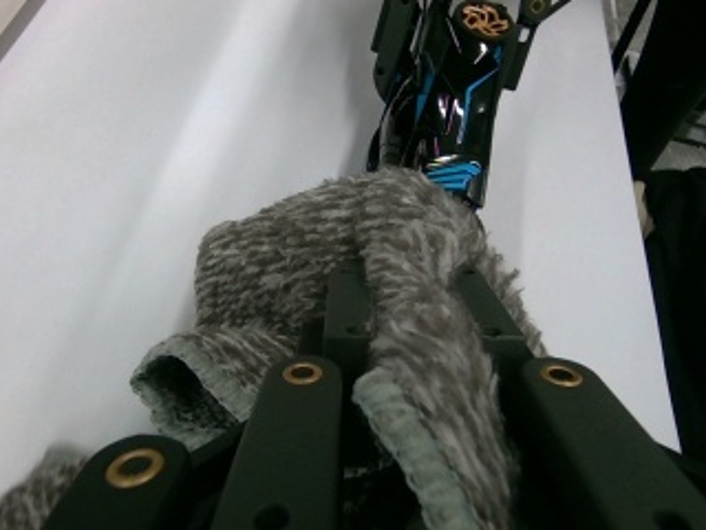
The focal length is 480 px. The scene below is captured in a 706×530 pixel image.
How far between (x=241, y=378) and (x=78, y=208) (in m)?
0.13

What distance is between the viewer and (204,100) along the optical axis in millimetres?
215

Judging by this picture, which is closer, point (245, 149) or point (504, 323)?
point (504, 323)

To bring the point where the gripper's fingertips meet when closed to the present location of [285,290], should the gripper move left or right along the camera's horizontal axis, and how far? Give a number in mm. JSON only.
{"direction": "left", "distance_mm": 26}

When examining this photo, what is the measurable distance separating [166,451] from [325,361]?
0.03 meters

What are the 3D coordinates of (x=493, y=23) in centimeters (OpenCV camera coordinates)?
(4.7, -8.1, 15.9)

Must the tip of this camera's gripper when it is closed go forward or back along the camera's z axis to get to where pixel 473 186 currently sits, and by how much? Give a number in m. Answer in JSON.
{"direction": "forward", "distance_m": 0.041}

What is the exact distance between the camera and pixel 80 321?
0.537 feet

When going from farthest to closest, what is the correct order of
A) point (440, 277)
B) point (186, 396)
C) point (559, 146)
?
1. point (559, 146)
2. point (186, 396)
3. point (440, 277)

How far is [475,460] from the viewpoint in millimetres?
64

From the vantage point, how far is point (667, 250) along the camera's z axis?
0.31m

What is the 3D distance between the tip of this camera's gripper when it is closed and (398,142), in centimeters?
7.9

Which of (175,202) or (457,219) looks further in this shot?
(175,202)

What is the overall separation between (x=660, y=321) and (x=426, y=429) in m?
0.27

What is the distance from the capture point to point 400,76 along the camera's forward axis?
0.18 m

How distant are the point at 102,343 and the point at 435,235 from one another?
0.12 meters

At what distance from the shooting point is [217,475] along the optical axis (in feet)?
0.22

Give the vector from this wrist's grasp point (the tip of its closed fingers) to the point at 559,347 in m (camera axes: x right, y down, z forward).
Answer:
(0.067, 0.024, 0.068)

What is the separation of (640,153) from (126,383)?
511 millimetres

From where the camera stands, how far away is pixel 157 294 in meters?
0.17

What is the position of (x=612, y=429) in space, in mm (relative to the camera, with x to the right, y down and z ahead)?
(33, 21, 60)

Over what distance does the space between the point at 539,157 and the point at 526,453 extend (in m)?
0.18

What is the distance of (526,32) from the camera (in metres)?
0.18

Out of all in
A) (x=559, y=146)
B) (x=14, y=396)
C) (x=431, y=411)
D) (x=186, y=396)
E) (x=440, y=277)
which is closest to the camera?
(x=431, y=411)

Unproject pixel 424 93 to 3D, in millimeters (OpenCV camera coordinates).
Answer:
(25, -59, 164)

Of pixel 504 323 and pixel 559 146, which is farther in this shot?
pixel 559 146

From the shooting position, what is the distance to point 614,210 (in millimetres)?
216
